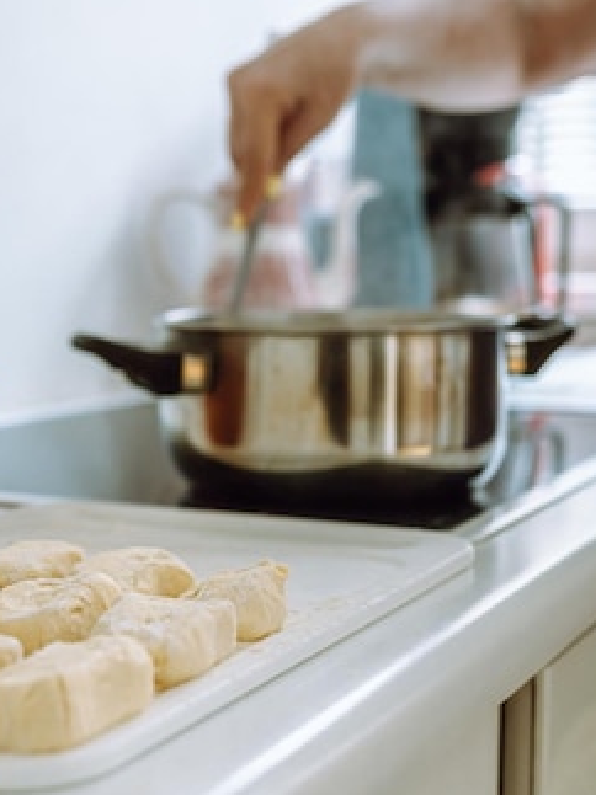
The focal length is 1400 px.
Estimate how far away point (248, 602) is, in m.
0.500
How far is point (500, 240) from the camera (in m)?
1.586
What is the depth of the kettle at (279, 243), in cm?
135.3
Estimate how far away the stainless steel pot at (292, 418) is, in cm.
72.5
